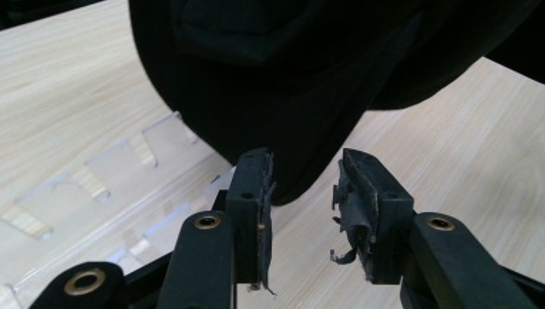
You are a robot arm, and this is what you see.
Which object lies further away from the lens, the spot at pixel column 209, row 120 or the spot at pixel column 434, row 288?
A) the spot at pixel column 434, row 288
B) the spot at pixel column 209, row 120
B)

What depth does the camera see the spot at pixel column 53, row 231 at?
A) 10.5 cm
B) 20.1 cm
B)

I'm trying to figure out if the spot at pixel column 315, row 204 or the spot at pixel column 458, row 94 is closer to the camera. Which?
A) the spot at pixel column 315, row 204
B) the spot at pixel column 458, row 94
A)

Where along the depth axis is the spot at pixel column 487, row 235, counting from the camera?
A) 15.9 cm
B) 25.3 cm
B)

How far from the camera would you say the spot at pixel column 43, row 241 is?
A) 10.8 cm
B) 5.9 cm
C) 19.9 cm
C)

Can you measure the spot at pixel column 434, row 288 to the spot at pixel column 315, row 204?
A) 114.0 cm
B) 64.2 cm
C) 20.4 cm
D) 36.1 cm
C)

